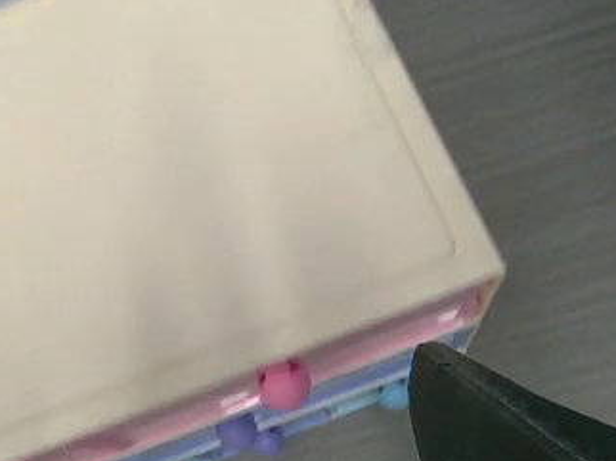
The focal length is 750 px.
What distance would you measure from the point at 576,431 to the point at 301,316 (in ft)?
0.451

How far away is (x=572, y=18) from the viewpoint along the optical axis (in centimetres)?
52.1

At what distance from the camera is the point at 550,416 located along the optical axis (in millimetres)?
104

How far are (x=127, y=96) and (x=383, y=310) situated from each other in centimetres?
11.7

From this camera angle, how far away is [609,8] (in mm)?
522

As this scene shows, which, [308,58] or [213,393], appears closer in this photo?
[213,393]

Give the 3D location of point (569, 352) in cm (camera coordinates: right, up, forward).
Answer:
(14.8, -7.1, 45.3)

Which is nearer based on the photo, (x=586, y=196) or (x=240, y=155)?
(x=240, y=155)

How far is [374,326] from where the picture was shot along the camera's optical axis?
234 mm

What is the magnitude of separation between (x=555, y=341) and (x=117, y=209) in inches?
11.81

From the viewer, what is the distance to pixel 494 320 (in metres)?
0.464

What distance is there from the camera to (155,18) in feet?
0.892

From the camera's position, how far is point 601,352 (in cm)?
45.2

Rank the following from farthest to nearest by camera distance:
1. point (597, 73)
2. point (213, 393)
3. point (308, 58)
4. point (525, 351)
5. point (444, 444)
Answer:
point (597, 73)
point (525, 351)
point (308, 58)
point (213, 393)
point (444, 444)

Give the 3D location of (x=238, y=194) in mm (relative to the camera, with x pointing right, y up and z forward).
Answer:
(-23, 12, 247)

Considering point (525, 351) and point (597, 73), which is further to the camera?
point (597, 73)

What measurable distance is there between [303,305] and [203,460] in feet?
0.827

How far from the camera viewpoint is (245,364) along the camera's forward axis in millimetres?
229

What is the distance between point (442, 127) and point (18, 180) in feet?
1.036

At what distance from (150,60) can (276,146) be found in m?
0.059

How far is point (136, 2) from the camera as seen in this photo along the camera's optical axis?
0.275 meters

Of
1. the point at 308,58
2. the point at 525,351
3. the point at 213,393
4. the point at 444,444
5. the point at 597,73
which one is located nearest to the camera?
the point at 444,444

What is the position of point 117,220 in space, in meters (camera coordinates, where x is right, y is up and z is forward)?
(-0.064, 0.003, 0.249)
